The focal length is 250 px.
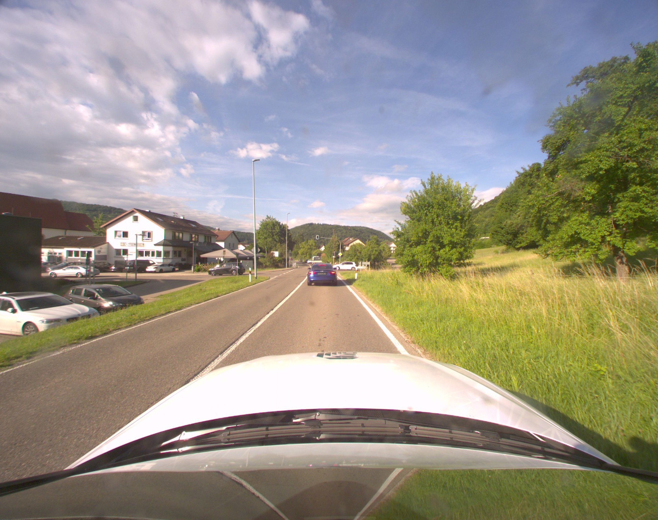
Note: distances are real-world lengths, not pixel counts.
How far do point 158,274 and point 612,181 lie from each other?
146ft

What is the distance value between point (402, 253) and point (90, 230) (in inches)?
2962

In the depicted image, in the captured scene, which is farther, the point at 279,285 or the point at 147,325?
the point at 279,285

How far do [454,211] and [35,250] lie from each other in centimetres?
2858

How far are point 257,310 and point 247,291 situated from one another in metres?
5.37

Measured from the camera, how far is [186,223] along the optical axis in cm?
5238

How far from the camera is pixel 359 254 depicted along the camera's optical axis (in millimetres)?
46753

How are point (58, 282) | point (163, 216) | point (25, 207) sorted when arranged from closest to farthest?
point (58, 282), point (163, 216), point (25, 207)

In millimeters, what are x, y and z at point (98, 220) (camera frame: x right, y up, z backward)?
(-51455, 8201, -53842)

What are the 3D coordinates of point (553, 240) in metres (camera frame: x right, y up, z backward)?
(11.23, 0.89, -12.60)

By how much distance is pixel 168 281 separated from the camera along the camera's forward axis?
25493 millimetres

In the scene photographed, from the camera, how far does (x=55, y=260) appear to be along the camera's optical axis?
4013 cm

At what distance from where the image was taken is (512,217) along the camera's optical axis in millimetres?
42289

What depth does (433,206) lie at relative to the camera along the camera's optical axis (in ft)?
48.8

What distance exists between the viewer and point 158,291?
1979 cm

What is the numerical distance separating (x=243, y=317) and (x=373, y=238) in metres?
42.1

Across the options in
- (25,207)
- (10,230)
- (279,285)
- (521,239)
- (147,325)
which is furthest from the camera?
(25,207)

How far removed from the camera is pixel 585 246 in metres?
10.7

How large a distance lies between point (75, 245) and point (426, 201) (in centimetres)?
5401

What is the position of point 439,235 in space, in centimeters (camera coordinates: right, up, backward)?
(591, 127, -1375)

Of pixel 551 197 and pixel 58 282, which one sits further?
pixel 58 282

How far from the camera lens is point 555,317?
18.7ft

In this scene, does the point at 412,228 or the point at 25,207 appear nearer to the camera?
the point at 412,228
